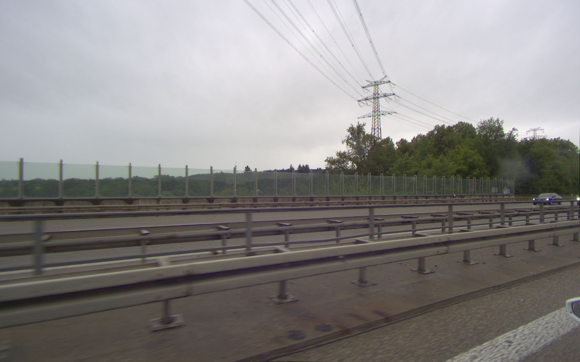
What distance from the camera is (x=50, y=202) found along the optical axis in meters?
19.3

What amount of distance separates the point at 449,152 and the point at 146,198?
50.9 m

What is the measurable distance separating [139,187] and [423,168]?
41.4m

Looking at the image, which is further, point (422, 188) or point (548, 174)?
point (548, 174)

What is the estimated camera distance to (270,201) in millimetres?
26032

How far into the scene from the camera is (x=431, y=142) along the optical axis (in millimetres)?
60278

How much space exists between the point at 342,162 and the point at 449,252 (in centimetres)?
6312

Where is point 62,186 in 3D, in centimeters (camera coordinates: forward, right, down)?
(1979, -1525, 23)

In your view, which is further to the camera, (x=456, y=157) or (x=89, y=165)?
(x=456, y=157)

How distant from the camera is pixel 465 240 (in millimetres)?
5039

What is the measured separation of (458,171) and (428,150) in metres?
10.3

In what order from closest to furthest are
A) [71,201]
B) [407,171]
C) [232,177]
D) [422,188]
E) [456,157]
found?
[71,201] < [232,177] < [422,188] < [407,171] < [456,157]

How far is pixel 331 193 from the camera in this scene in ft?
102

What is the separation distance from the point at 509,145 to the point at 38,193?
210 feet

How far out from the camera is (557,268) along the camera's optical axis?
5.47 meters

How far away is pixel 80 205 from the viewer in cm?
1915

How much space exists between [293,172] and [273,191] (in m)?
2.76

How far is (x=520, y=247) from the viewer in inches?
270

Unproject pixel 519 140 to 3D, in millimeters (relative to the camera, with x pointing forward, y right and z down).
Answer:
(59969, 45756, -8229)

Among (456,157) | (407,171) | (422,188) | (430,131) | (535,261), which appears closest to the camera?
(535,261)

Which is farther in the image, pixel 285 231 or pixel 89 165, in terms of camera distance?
pixel 89 165

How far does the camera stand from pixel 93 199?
20498mm

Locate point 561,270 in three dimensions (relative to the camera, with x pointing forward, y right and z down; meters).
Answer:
(5.41, 4.89, 1.53)
